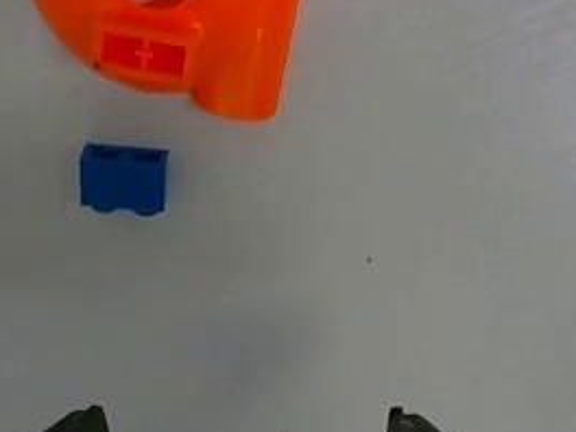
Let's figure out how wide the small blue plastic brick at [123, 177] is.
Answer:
About 1.6 cm.
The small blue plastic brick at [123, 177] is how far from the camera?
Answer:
About 15.7 cm.
